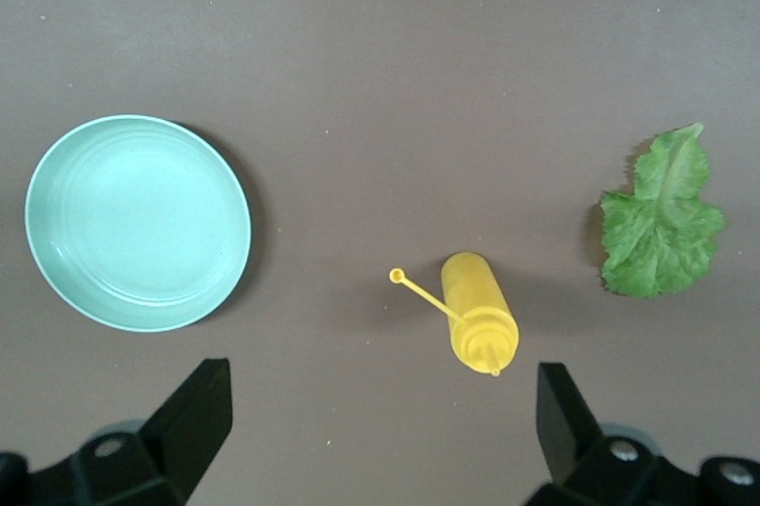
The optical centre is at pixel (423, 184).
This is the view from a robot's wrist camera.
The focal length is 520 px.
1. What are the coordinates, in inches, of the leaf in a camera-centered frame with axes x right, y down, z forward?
(8.6, 1.7, 19.0)
